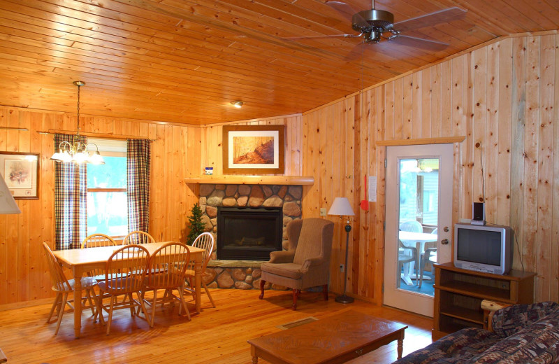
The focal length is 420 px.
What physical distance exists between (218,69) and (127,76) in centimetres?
92

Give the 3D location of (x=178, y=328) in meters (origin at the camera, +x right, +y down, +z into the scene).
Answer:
(-1.08, 1.56, 4.44)

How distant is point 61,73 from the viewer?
4.02 m

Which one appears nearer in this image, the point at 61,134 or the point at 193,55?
the point at 193,55

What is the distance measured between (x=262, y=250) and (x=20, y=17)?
4.48 m

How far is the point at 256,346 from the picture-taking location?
289 centimetres

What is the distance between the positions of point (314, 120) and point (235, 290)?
8.98 ft

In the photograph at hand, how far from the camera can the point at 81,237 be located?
18.4 feet

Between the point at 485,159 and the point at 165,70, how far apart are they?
11.1 feet

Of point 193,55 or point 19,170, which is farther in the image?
point 19,170

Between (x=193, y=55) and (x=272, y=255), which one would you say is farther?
(x=272, y=255)

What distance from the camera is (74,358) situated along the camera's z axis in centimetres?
363

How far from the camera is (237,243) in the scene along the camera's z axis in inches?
259

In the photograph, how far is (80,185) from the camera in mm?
5617

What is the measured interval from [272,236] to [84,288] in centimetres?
290

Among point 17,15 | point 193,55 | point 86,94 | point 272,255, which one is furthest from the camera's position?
point 272,255

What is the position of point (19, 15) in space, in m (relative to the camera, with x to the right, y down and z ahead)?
(-1.77, -1.13, 2.82)

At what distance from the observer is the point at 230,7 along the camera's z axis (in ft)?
9.82

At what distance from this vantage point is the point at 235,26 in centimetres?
327

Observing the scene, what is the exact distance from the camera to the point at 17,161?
5.21 meters

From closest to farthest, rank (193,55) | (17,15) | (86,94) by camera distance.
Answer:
(17,15) < (193,55) < (86,94)

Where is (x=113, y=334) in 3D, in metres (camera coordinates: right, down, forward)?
(-1.69, 1.56, 4.24)

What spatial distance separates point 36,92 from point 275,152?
3.22 metres
